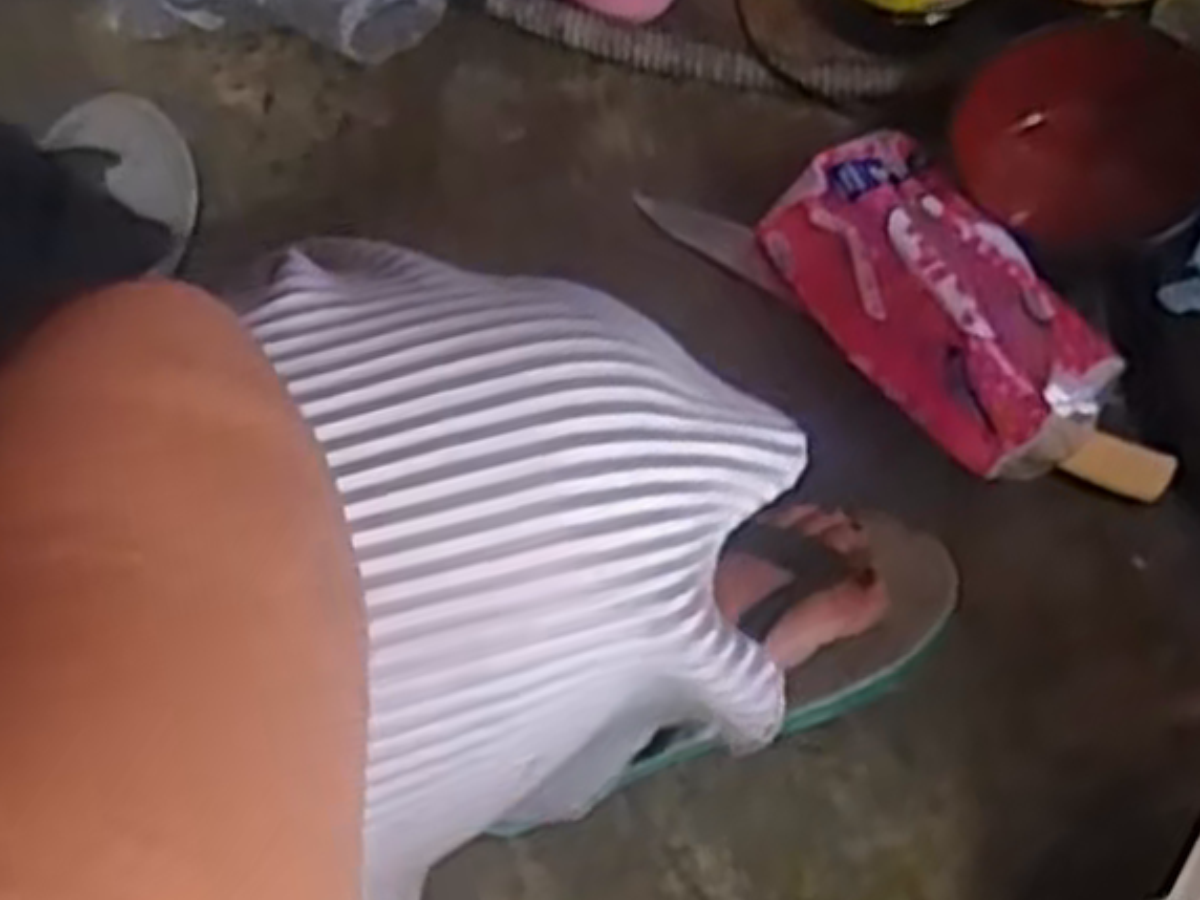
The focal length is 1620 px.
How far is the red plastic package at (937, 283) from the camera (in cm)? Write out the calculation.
Opposite edges: (823, 150), (1093, 420)
True size ~ 19.9 cm
Size in pixels = sqrt((1093 - 823)**2 + (420 - 150)**2) = 382 px
Depth = focal length * true size / size in pixels = 1620 * 19.9 / 382 = 84.4 cm
